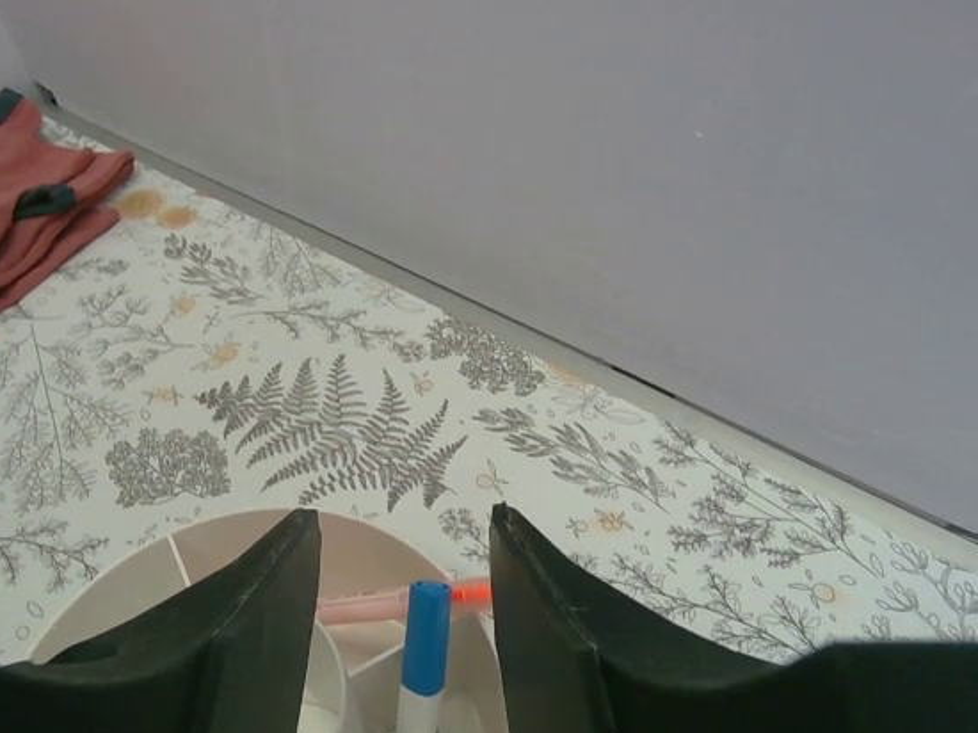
Measured from the fingertips, the blue cap is 0.05 m away.
